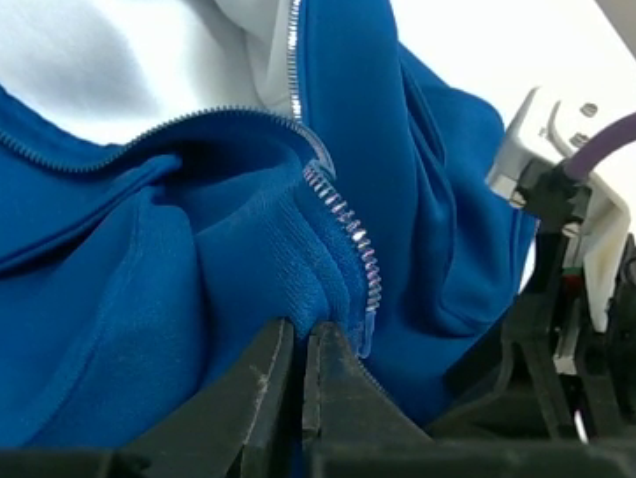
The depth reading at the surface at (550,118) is 0.216 m.
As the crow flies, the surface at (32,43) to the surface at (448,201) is 0.198 m.
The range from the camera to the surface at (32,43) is 0.275 m.
